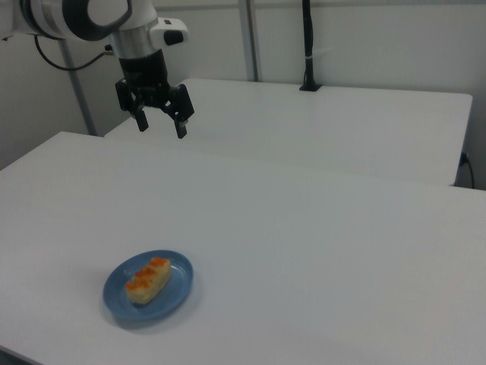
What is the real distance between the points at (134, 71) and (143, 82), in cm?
2.3
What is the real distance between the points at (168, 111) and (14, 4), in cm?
28.5
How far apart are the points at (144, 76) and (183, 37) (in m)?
0.092
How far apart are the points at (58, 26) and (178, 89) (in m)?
0.219
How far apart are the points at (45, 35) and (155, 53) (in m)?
0.175
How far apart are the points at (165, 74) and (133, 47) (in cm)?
8.1
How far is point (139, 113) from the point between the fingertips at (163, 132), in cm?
5.9
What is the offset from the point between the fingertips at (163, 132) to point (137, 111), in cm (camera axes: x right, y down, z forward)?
-4.6, -3.9, -1.7
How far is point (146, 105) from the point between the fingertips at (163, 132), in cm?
6.7
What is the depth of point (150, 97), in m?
0.823
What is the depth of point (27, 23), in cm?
68.8
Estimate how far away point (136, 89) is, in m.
0.839
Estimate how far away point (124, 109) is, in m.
0.884
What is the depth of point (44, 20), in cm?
66.0
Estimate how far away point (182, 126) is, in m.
0.850
